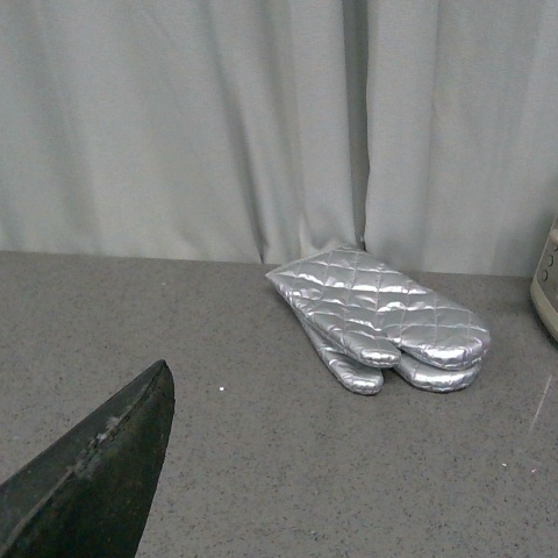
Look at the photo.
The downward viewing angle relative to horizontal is 32 degrees.
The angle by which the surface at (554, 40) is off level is 89 degrees.
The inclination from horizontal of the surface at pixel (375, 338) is 17 degrees.
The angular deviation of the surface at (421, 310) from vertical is 78 degrees.
